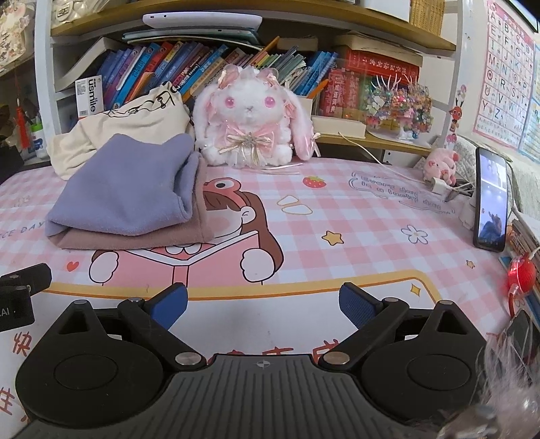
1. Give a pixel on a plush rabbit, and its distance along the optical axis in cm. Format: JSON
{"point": [251, 118], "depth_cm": 36.9}
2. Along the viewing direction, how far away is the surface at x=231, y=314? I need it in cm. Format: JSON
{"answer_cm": 19.5}
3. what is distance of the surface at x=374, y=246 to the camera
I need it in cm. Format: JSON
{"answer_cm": 27.4}
